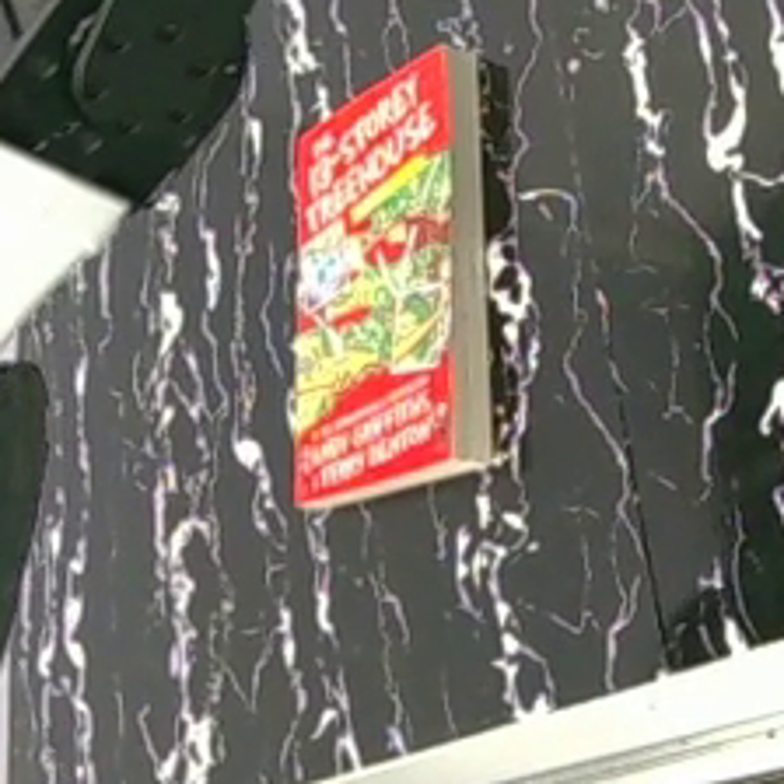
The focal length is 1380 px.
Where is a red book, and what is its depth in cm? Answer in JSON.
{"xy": [390, 243], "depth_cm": 64.7}
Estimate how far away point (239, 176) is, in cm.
81.4
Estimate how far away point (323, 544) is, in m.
0.668
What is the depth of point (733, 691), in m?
0.462
